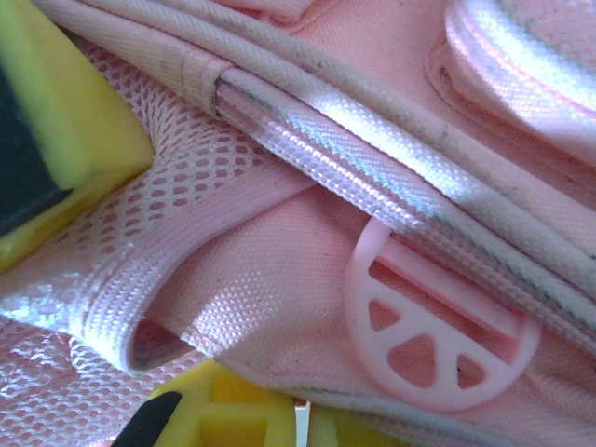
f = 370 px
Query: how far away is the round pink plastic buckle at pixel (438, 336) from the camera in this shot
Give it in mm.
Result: 64 mm.
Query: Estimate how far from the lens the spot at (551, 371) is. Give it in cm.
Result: Estimated at 6.5 cm.
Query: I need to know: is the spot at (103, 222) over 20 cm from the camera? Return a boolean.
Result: False
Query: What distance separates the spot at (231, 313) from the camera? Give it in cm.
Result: The depth is 6.4 cm.
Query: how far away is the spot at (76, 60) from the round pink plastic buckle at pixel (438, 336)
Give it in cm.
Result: I'd say 7.9 cm.
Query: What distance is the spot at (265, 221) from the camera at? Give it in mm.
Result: 71 mm from the camera.
